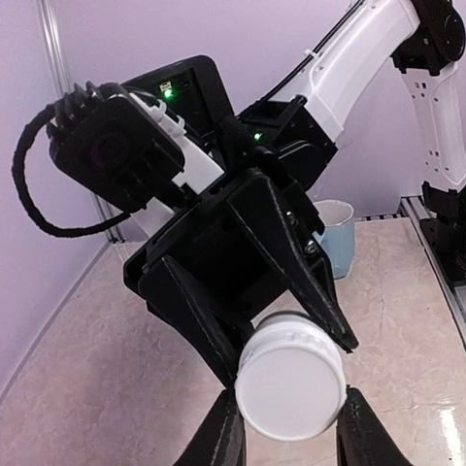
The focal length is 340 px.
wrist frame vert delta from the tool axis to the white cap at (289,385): 0.7in up.
